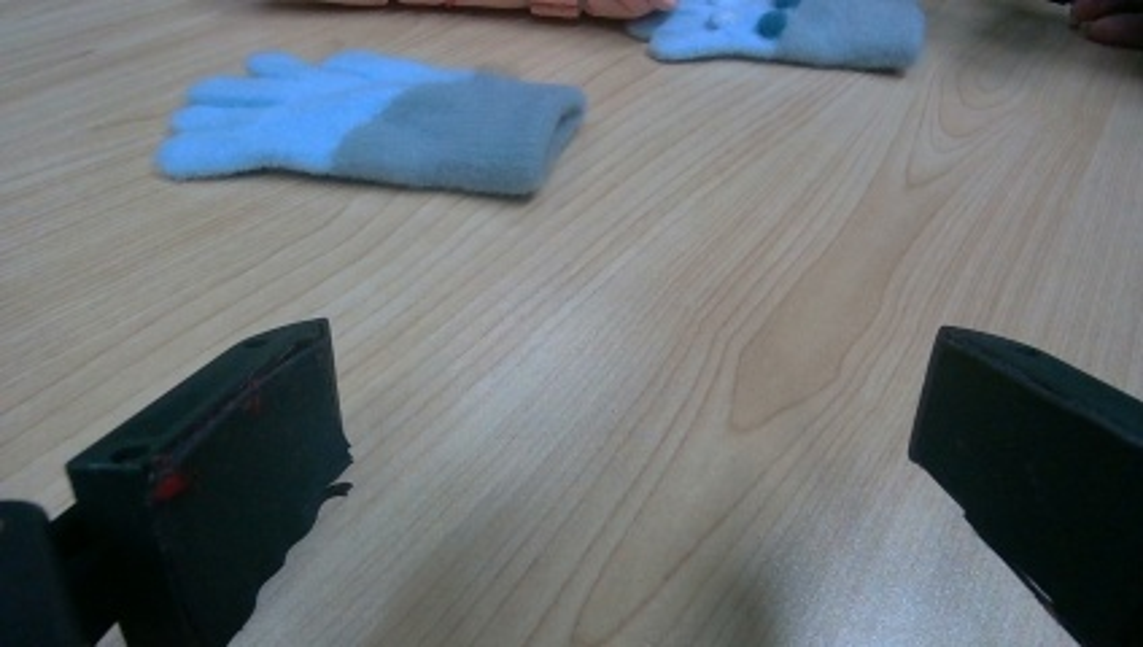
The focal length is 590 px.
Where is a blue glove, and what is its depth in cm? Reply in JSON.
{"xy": [370, 117], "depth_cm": 18.7}
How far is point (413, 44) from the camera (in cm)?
24.7
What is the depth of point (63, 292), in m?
0.15
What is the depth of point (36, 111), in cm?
20.0
